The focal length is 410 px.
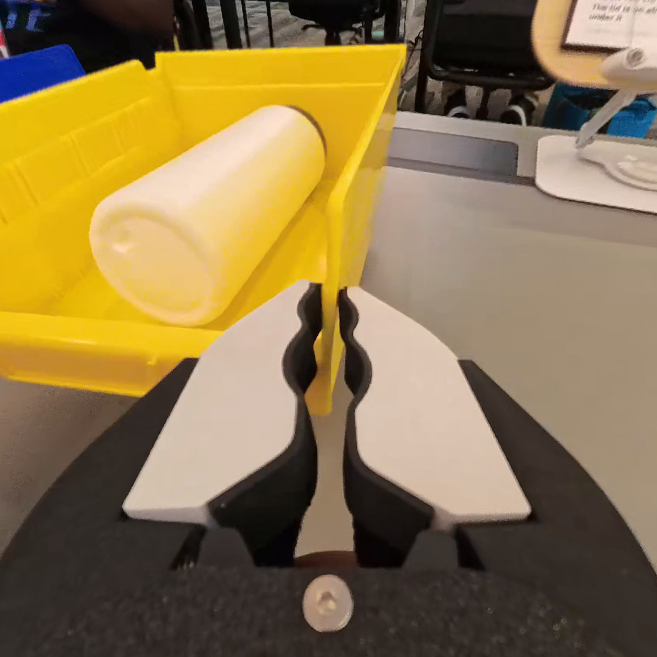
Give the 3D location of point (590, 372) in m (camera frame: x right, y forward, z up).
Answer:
(0.173, 0.266, -0.028)

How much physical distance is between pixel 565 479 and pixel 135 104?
0.366 m

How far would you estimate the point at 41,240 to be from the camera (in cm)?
24.6

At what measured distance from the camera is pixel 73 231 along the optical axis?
265 millimetres

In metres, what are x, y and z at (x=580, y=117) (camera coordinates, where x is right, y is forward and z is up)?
(1.078, 1.705, 0.902)

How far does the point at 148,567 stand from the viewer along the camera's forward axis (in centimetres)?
5.7

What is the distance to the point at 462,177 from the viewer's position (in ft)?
1.486

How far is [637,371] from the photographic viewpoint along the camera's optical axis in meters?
0.266

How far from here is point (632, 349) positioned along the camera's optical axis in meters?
0.279

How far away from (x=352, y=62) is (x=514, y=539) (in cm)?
34.3

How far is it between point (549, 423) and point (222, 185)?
22.9cm

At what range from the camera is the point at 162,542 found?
0.195 feet

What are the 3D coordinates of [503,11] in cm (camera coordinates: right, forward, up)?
(59.9, 136.1, 108.3)

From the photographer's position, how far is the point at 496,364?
10.69 inches

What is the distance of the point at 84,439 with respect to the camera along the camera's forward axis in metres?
0.239
